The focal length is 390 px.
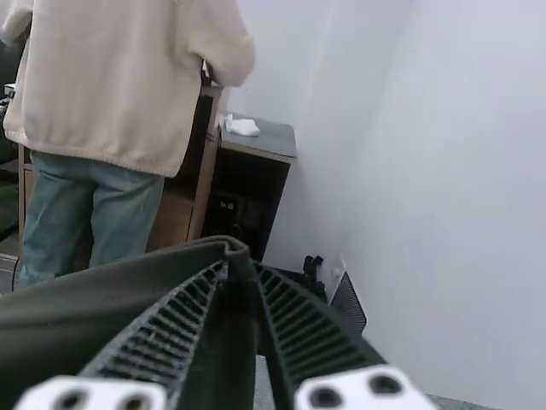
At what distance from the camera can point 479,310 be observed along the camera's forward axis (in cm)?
83.9

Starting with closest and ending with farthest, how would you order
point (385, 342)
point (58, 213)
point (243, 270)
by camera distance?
1. point (243, 270)
2. point (58, 213)
3. point (385, 342)

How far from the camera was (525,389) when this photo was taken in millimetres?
676

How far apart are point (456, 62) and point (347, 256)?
811mm

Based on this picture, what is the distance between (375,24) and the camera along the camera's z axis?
4.965 feet

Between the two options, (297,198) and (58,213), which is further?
(297,198)

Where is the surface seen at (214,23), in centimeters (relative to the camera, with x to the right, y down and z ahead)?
(-11.5, -38.0, 83.3)

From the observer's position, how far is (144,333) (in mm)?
90

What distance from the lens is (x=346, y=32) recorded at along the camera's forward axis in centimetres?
157.4

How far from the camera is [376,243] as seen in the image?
136.0 centimetres

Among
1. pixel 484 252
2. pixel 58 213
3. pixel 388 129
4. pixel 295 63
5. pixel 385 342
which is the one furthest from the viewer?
pixel 295 63

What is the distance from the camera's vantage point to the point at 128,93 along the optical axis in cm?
87.0

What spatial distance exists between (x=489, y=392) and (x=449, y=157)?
0.582 metres

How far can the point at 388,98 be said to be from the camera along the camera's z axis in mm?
1505

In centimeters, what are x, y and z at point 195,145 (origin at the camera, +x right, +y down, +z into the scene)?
(-22.2, -16.9, 118.3)

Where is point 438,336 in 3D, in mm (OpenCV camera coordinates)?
(414, 328, 945)

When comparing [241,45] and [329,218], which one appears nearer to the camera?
[241,45]

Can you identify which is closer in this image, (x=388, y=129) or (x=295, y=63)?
(x=388, y=129)

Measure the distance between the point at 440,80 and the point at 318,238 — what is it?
2.994 ft

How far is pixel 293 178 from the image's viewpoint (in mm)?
1837

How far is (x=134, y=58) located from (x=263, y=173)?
0.971 meters

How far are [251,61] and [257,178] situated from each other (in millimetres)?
879

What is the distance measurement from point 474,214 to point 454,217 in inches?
2.87
